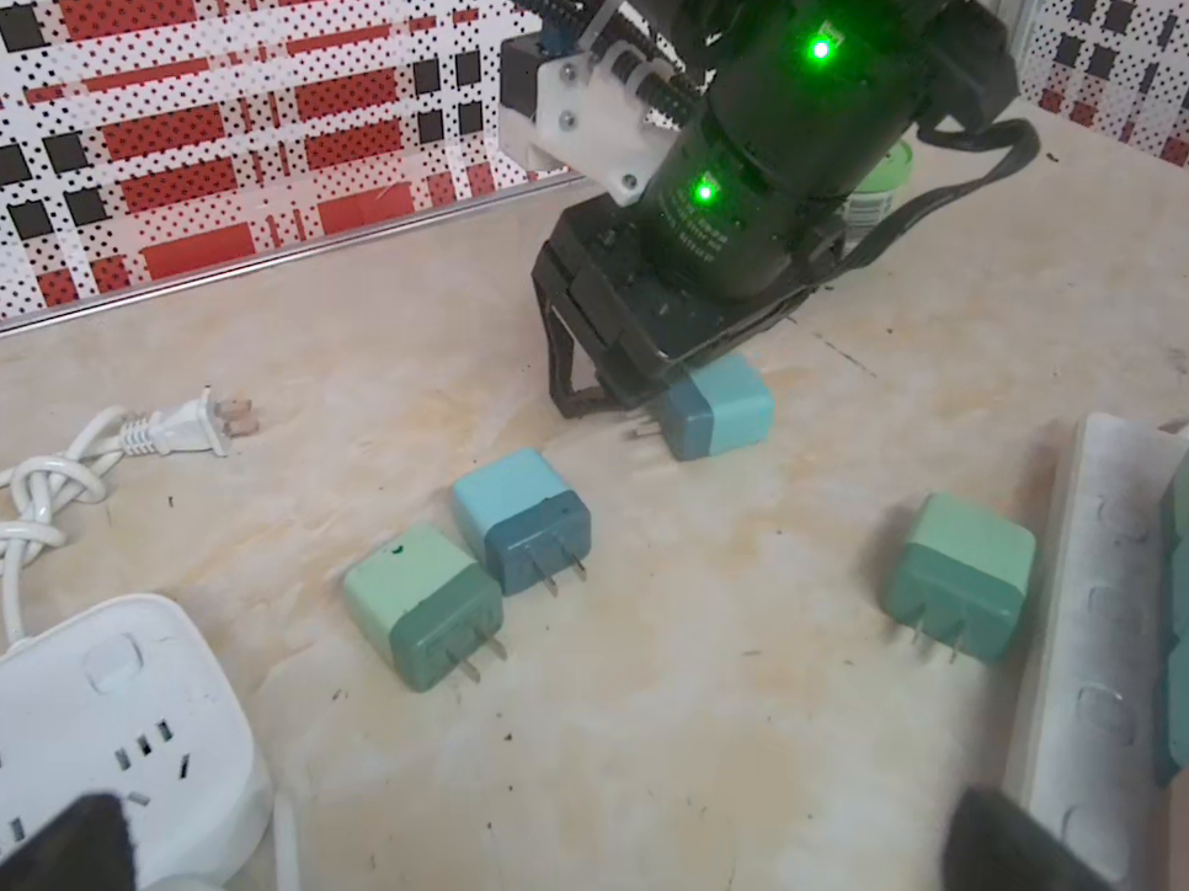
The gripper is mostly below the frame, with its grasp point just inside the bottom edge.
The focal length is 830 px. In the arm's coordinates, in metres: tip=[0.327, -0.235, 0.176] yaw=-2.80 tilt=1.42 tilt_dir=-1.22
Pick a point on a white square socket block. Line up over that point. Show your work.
White square socket block: at (53, 751)
Going straight down, the gripper lands: below the picture
Gap right in the picture ≈ -0.148 m
Gap up in the picture ≈ 0.094 m
Picture right, in the arm's axes = (cos(yaw), sin(yaw)) = (cos(-2.80), sin(-2.80)) = (-0.942, -0.335)
Picture up, in the arm's axes = (-sin(yaw), cos(yaw)) = (0.335, -0.942)
Move = gap right · picture right + gap up · picture up = -0.148 · (-0.942, -0.335) + 0.094 · (0.335, -0.942) = (0.171, -0.039) m
New position = tip + move = (0.327, -0.235) + (0.171, -0.039) = (0.498, -0.274) m
Distance to move = √(0.171² + (-0.039)²) = 0.175 m
Lined up already (within 0.02 m)? 0.175 ≥ 0.02, so no
